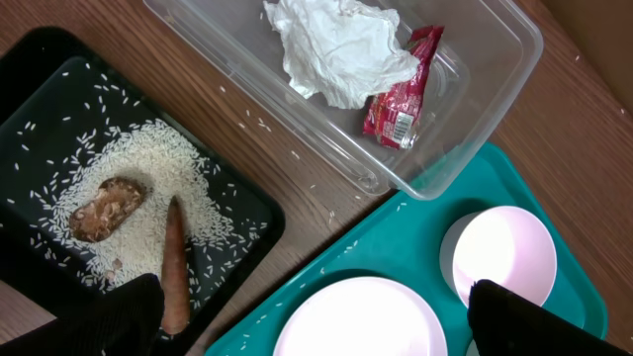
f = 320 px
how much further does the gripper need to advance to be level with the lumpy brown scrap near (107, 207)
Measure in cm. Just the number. 16.9
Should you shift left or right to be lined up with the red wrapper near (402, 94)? right
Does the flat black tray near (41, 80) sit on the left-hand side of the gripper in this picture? yep
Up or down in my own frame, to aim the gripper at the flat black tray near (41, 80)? up
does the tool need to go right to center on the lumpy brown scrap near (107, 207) nope
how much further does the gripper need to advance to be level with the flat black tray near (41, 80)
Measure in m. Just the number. 0.230
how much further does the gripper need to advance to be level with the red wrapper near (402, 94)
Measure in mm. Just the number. 265
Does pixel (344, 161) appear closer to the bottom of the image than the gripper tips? nope
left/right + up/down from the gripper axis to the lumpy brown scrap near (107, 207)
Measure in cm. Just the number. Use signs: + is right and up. -18.4, -7.3
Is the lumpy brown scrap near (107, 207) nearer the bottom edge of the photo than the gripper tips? nope
